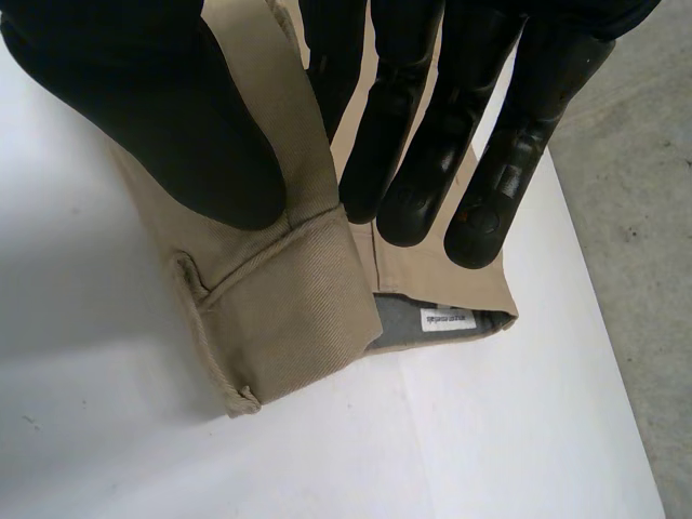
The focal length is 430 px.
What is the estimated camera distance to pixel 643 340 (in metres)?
0.639

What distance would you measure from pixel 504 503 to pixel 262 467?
224 mm

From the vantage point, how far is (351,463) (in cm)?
23.3

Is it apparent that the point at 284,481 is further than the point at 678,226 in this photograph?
No

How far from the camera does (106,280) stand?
0.173 metres

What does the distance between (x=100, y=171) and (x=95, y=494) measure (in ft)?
0.416

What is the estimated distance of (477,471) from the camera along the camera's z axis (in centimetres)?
31.1

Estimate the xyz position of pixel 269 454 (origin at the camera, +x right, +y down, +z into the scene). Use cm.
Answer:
(-3.4, 9.4, 20.1)

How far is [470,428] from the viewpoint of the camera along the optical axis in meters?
0.319

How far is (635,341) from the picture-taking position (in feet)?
2.122

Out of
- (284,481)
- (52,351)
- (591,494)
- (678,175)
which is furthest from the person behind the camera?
(678,175)

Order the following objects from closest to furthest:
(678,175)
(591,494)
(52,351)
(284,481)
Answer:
(52,351), (284,481), (591,494), (678,175)

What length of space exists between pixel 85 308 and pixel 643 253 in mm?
727

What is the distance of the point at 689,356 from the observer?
60.2 cm

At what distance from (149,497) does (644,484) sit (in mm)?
696

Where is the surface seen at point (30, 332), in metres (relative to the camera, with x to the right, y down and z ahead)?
(-0.112, 0.028, 0.152)

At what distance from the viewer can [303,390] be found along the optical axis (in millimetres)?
225

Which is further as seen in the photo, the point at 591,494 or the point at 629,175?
the point at 629,175

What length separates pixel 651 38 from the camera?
24.42 inches

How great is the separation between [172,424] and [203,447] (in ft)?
0.057

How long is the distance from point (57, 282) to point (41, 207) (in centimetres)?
3.1

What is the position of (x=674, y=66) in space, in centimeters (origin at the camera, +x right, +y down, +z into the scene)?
(47.4, -27.1, 60.4)
